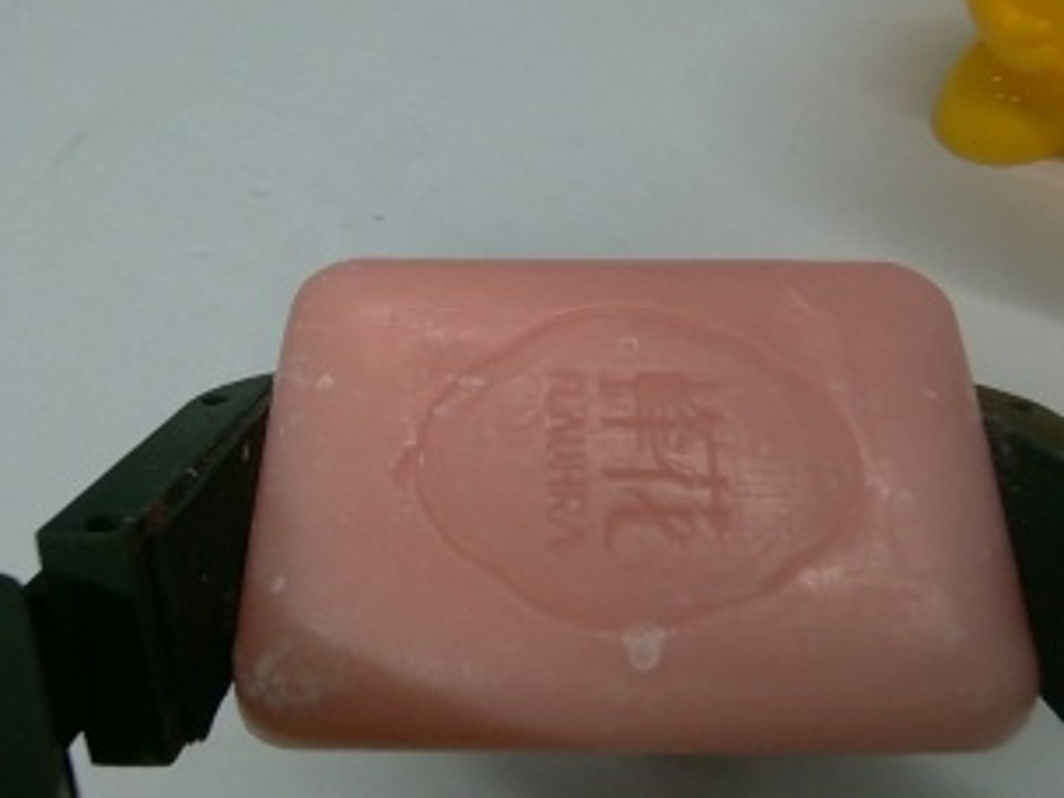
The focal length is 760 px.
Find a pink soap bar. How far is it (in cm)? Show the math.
Position in the image: (631, 530)
Opposite edges: (257, 507), (999, 507)
Apparent span = 999 - 257 = 742 px
Physical span ≈ 7.6 cm
Distance from the camera = focal length · physical span / apparent span = 760 · 7.6 / 742 = 7.8 cm
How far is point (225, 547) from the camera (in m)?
0.08
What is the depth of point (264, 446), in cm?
8.6
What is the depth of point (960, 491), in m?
0.08
